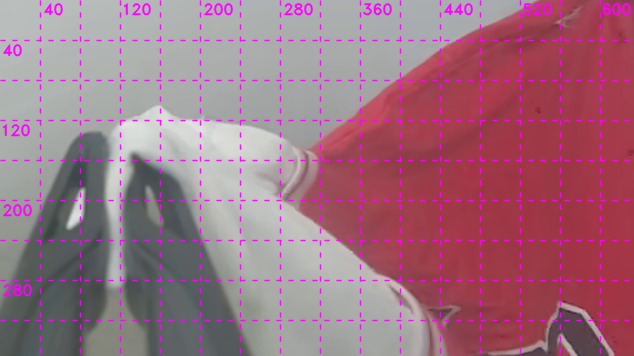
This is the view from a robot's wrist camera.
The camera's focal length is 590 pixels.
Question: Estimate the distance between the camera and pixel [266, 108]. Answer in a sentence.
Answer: The camera is 781mm from pixel [266, 108].

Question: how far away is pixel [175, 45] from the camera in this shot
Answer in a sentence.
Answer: Its depth is about 672mm.

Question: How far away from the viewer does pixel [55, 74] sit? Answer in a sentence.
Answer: The depth is 612mm.

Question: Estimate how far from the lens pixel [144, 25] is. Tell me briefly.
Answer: Roughly 639mm from the viewpoint.

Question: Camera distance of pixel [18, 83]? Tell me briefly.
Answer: Depth: 597mm.

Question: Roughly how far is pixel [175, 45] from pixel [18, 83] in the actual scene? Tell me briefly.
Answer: Approximately 187mm.

